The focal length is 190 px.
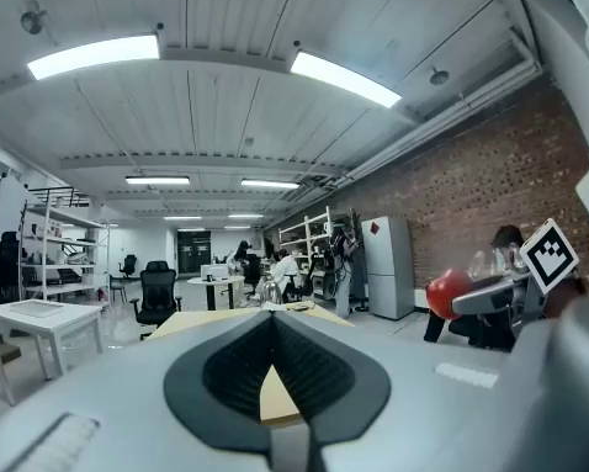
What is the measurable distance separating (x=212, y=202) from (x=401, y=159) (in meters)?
4.626

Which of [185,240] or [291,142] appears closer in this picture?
[291,142]

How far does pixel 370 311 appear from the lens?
2.798 m

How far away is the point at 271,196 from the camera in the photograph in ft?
16.284

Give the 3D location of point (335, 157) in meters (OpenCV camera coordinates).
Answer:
(0.827, -1.516, 3.423)

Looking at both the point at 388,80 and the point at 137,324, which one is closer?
the point at 388,80

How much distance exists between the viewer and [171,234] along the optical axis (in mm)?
4698

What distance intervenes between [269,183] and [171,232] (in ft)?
11.387

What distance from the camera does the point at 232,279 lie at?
9.628ft

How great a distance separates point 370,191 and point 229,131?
9.031 feet

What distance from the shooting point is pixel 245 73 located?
122.2 centimetres

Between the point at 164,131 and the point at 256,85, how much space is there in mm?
1445

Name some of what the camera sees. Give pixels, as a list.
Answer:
- apple (445, 292)

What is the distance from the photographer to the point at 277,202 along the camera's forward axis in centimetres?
515.9

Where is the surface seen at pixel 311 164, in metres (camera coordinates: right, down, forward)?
(0.355, -1.428, 3.580)

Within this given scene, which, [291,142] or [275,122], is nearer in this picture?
[275,122]

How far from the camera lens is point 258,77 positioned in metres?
1.479

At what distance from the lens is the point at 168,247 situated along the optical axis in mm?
4583
